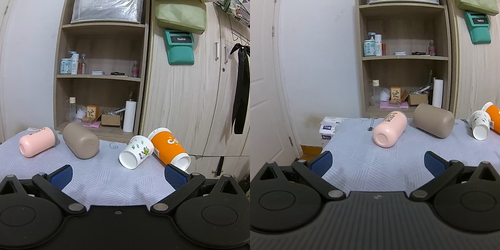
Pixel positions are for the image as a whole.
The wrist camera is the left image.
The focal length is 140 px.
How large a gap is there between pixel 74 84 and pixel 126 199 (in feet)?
3.015

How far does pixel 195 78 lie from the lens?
620 millimetres

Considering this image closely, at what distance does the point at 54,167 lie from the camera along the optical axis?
0.306 metres

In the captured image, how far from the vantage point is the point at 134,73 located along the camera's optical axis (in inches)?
35.99

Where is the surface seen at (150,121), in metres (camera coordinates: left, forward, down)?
(-0.125, 0.696, -0.019)

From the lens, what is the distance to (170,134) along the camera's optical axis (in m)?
0.413

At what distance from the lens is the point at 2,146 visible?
340mm

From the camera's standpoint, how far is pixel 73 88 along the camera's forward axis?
963 mm

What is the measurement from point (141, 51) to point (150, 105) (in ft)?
1.094

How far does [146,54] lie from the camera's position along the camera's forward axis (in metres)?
0.683

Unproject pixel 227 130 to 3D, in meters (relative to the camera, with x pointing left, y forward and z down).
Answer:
(-0.608, 0.690, 0.023)

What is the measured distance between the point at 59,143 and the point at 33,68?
38.25 inches

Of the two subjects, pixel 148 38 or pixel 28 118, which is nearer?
pixel 148 38

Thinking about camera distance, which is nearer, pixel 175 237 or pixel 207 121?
pixel 175 237

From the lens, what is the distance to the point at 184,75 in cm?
62.1

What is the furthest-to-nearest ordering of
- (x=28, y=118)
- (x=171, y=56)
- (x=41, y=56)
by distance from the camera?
(x=28, y=118), (x=41, y=56), (x=171, y=56)

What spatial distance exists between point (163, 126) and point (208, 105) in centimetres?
27.3

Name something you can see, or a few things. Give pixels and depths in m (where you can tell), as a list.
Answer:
- teal pouch [180,48]: 0.551 m
- wardrobe [206,96]: 0.642 m
- black ribbon [241,90]
